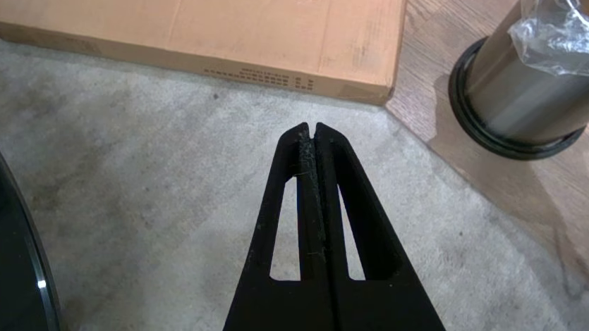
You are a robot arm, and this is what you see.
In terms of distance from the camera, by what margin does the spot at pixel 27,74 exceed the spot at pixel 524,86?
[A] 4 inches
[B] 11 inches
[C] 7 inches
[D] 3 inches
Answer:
C
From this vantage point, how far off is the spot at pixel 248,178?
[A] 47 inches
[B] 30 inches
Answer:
B
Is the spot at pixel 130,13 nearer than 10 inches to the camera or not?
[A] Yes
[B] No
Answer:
B
